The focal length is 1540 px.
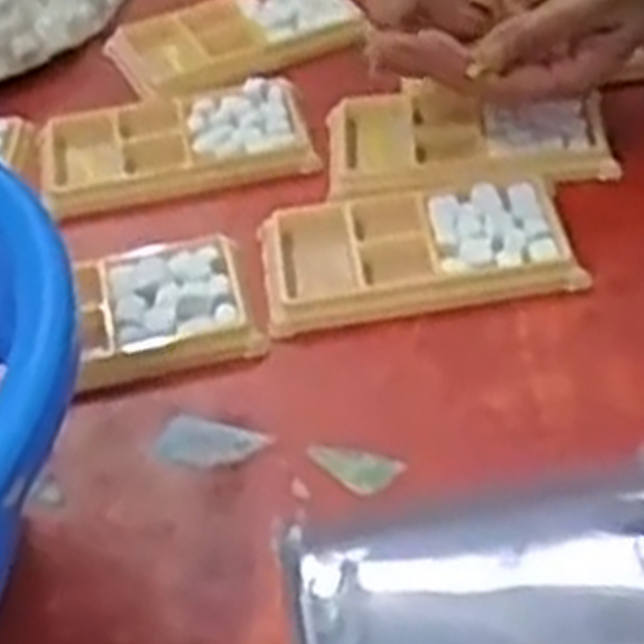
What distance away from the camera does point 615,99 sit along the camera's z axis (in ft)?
2.481

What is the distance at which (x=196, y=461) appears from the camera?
616 millimetres

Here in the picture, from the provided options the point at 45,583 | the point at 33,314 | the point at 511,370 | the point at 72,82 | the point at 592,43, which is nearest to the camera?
the point at 33,314

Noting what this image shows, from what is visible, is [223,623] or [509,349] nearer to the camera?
[223,623]

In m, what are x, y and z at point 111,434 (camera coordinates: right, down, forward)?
(-0.085, 0.045, 0.633)

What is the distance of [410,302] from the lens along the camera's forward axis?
666 mm

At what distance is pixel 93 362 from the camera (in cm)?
65.7

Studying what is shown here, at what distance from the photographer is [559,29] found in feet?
2.289

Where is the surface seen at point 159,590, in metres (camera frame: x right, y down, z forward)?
(-0.058, 0.096, 0.569)

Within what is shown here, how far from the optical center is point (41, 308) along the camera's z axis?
0.514 m

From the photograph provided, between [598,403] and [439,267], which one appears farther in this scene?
[439,267]

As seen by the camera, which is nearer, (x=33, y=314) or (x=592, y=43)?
(x=33, y=314)

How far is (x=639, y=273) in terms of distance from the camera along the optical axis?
0.663m

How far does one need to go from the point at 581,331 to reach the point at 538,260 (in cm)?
4.4

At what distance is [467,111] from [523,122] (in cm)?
2.8

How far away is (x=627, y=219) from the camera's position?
0.689 m

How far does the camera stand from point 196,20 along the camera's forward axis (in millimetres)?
870

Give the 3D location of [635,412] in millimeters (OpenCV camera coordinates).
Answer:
(121, 35, 598)

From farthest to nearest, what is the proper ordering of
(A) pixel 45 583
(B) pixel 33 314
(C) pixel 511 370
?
(C) pixel 511 370 → (A) pixel 45 583 → (B) pixel 33 314

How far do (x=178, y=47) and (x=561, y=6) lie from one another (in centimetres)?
25.4

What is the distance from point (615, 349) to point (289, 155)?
212 mm

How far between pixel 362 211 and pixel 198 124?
124mm

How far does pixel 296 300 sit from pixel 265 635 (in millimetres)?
180
